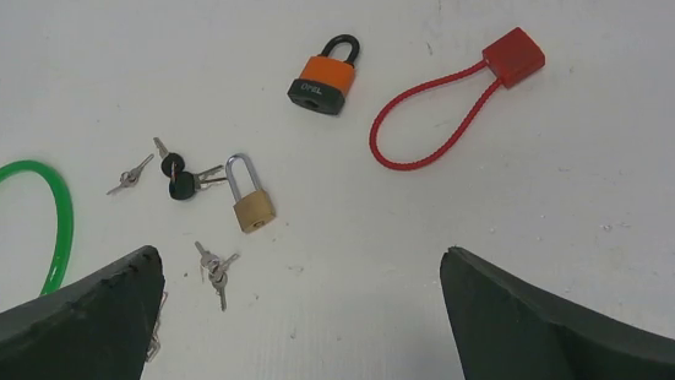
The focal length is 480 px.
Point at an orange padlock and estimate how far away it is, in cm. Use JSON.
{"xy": [320, 91], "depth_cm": 38.0}
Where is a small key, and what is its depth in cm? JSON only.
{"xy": [173, 164], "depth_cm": 43.5}
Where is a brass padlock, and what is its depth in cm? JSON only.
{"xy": [254, 211], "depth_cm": 38.6}
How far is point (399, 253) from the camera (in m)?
0.347
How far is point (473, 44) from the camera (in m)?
0.370
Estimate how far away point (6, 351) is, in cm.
7.1
